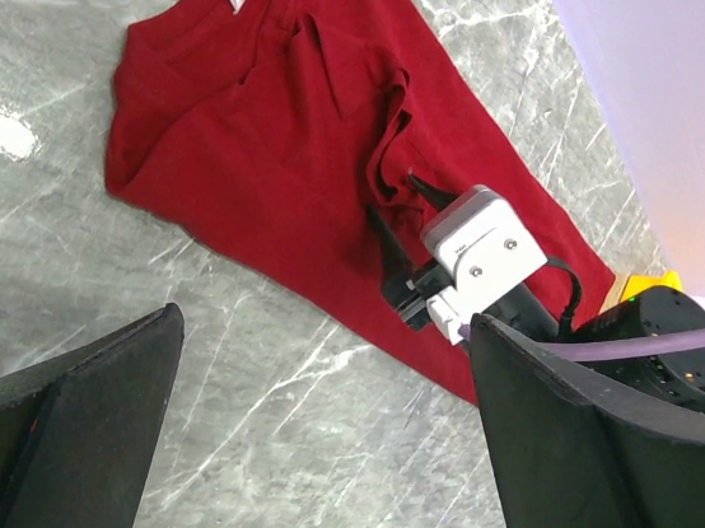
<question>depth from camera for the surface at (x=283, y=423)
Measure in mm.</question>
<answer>375 mm or so.</answer>
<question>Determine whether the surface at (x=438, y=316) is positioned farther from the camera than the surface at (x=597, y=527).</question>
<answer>Yes.</answer>
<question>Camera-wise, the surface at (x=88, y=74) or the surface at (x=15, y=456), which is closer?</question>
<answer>The surface at (x=15, y=456) is closer.</answer>
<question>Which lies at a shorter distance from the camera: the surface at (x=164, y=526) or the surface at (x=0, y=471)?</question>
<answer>The surface at (x=0, y=471) is in front.</answer>
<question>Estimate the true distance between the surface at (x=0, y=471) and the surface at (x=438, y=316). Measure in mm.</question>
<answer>roughly 189 mm</answer>
